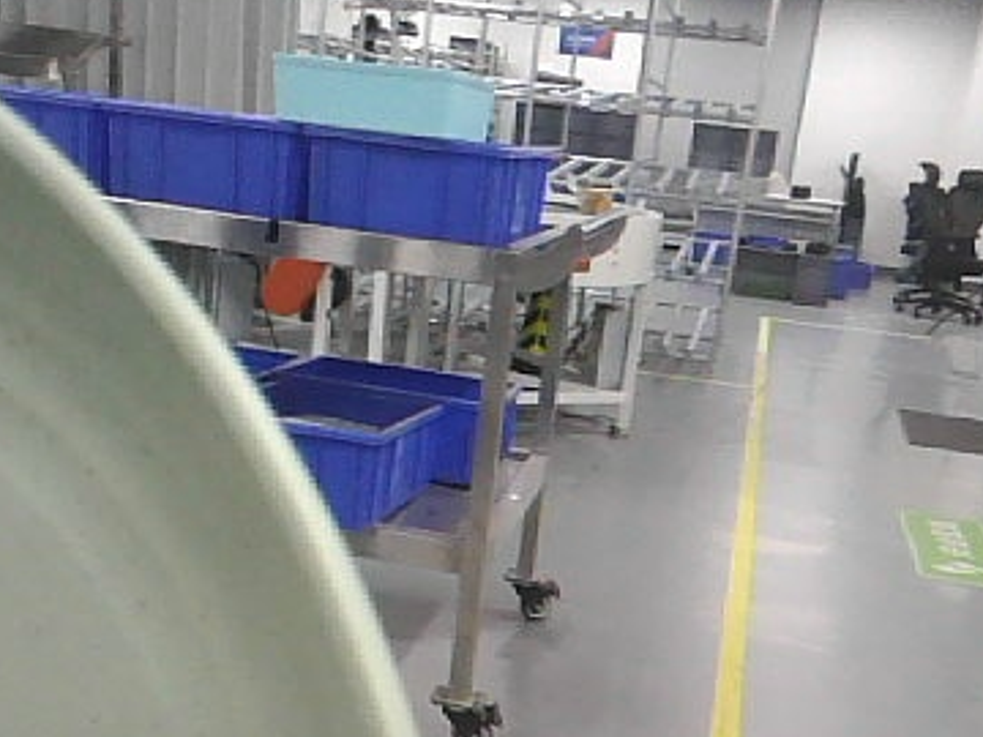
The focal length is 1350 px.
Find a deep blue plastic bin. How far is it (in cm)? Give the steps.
Position in the image: (479, 192)
Edge pixels: (422, 235), (431, 140)
Size in the image = √((431 − 422)² + (235 − 140)²) = 95 px
True size ≈ 15.1 cm
Distance = focal length × true size ÷ size in the image = 1350 × 15.1 ÷ 95 = 214.6 cm
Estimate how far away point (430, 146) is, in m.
2.167
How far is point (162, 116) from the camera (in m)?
2.217
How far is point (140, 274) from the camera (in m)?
0.124
